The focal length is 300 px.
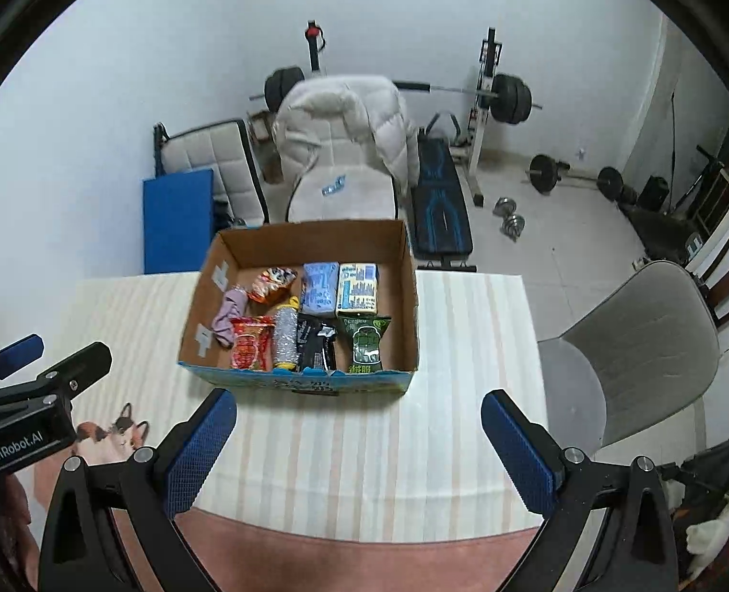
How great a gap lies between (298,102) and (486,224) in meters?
1.247

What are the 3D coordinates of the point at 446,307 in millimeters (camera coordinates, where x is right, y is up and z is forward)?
(149, -20, 524)

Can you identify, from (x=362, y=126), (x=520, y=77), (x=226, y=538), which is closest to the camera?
(x=226, y=538)

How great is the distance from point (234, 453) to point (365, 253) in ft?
1.383

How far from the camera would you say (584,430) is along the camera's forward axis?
2.009 ft

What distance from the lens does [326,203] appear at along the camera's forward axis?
115.3 cm

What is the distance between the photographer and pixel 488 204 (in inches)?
68.49

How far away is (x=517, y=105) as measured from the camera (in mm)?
1221

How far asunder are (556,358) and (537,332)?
0.566m

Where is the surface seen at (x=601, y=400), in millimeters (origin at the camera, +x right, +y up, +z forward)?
(738, -318, 649)

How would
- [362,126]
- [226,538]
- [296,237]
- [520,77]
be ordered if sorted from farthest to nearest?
[520,77], [362,126], [296,237], [226,538]

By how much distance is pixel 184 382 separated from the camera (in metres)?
0.456

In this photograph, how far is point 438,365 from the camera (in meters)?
0.465

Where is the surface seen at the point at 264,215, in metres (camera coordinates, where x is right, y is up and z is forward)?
(-0.413, 0.333, 1.137)

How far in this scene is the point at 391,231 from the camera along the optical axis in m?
0.503

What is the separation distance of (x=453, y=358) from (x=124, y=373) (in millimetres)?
669

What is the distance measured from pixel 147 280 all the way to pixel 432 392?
698 mm

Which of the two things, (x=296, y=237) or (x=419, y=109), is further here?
(x=419, y=109)

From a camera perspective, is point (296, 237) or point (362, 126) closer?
point (296, 237)

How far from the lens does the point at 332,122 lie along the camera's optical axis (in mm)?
1140

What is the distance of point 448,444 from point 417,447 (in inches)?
1.93

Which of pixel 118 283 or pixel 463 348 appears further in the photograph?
pixel 118 283

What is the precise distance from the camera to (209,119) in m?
1.184
